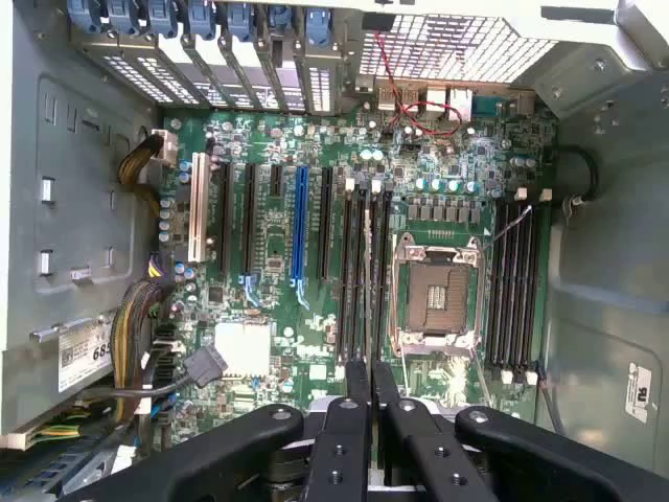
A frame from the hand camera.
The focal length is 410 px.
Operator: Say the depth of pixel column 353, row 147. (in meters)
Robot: The distance between the lens and pixel column 353, row 147 is 0.332 meters.
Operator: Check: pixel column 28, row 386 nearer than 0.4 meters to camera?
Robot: Yes.
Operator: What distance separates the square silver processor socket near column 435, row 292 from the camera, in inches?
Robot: From the lens, the square silver processor socket near column 435, row 292 is about 13.3 inches away.
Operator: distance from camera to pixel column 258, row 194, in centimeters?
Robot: From where the picture was taken, pixel column 258, row 194 is about 33.2 centimeters away.
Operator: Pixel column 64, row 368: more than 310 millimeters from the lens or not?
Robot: No.
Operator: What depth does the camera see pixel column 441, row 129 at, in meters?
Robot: Measured from the camera, pixel column 441, row 129 is 0.331 meters away.
